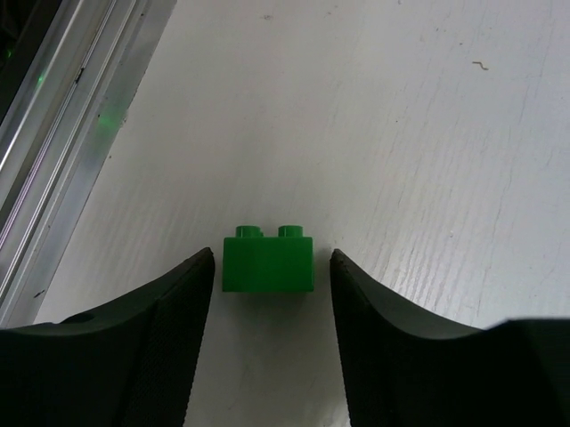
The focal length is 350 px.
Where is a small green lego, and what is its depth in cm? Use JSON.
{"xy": [260, 264], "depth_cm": 12.1}
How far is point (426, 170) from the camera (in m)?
0.156
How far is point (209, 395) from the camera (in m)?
0.143
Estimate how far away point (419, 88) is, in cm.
16.3
